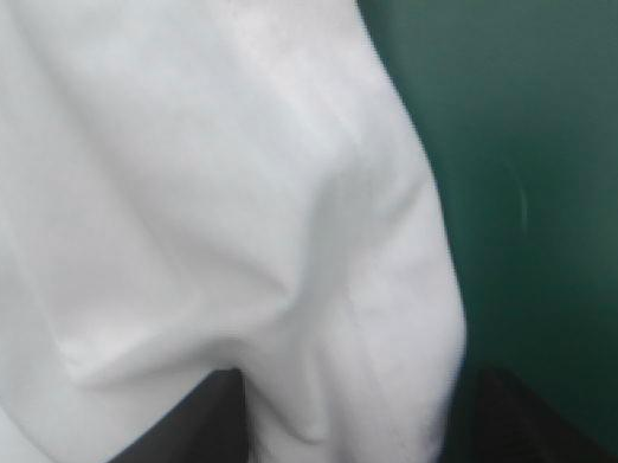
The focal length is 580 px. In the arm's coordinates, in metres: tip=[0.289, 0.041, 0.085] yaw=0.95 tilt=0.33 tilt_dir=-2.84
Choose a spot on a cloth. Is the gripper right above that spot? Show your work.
Cloth: pixel (205, 195)
Spot straight below the gripper: (357, 410)
Offset right in the picture ≈ -0.024 m
Offset up in the picture ≈ 0.044 m
Picture right, in the arm's axes = (cos(yaw), sin(yaw)) = (cos(0.95), sin(0.95)) = (0.582, 0.813)
Picture up, in the arm's axes = (-sin(yaw), cos(yaw)) = (-0.813, 0.582)
Move = offset right × picture right + offset up × picture up = -0.024 × (0.582, 0.813) + 0.044 × (-0.813, 0.582) = (-0.050, 0.006) m
Target = tip + move = (0.289, 0.041) + (-0.050, 0.006) = (0.239, 0.047) m
Length of the move = √((-0.050)² + 0.006²) = 0.050 m
Lined up (within 0.02 m)? 0.050 ≥ 0.02, so no
